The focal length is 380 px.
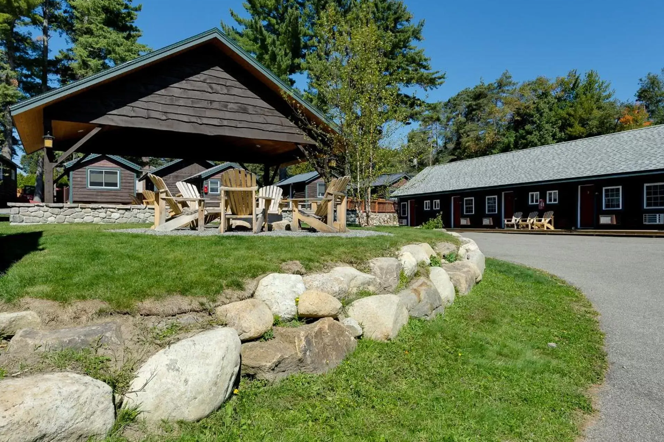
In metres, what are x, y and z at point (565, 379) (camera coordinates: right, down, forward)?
(2.24, 1.53, 3.77)

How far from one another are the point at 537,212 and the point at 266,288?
2297 cm

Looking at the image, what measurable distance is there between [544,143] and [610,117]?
19.8 ft

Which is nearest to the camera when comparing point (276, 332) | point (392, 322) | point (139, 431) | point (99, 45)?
point (139, 431)

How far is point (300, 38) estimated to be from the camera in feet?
101

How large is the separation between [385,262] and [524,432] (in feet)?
8.83

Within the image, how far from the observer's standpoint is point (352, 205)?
17.7 meters

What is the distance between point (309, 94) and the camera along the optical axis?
29.6 metres

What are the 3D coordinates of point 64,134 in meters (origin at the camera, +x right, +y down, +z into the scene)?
(-8.54, -2.75, 11.99)

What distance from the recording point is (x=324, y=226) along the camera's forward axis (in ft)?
26.6

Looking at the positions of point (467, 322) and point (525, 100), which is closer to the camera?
point (467, 322)

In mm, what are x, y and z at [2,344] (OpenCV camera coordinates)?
(-2369, 889, 2687)

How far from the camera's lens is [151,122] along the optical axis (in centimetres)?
1062

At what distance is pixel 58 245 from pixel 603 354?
664 centimetres

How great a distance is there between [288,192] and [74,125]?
26.4 m

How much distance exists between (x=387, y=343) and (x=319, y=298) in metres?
0.93

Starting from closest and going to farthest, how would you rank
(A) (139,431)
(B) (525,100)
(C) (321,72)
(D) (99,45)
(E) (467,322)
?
(A) (139,431)
(E) (467,322)
(C) (321,72)
(D) (99,45)
(B) (525,100)

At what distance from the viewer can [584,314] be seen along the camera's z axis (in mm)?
5672

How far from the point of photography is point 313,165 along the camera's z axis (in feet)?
42.9

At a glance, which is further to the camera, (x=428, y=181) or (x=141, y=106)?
(x=428, y=181)

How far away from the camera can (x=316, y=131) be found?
11.9 m

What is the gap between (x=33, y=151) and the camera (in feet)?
43.0

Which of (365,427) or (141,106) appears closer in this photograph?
(365,427)
